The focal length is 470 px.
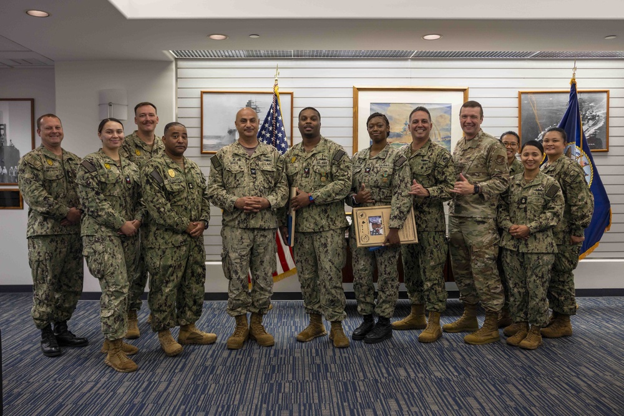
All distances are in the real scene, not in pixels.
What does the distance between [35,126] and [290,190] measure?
3806mm

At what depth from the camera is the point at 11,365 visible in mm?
3273

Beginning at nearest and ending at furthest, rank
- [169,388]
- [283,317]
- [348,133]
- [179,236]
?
1. [169,388]
2. [179,236]
3. [283,317]
4. [348,133]

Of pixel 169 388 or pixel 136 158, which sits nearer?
pixel 169 388

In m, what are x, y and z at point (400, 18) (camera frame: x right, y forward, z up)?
(0.71, 3.77, 1.51)

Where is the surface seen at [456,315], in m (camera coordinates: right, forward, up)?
(1.42, 4.65, -1.06)

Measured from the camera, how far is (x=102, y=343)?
12.2 feet

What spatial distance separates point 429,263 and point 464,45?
2.29m

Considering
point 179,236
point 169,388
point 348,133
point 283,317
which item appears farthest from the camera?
point 348,133

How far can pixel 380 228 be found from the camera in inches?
139

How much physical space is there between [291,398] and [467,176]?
85.7 inches

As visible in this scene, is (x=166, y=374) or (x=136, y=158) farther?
(x=136, y=158)

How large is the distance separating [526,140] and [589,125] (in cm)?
75

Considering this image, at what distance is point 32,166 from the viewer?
3406 millimetres

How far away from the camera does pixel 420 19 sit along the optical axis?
149 inches

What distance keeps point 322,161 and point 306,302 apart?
110 cm

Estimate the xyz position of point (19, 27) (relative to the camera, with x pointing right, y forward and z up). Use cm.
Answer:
(-243, 394, 151)

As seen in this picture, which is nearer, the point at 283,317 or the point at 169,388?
the point at 169,388

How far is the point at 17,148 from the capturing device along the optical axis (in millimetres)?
5672

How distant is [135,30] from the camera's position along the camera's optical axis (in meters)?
4.06

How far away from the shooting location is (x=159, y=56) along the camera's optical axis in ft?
16.4

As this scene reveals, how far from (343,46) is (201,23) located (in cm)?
142

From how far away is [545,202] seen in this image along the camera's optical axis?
3.49 meters
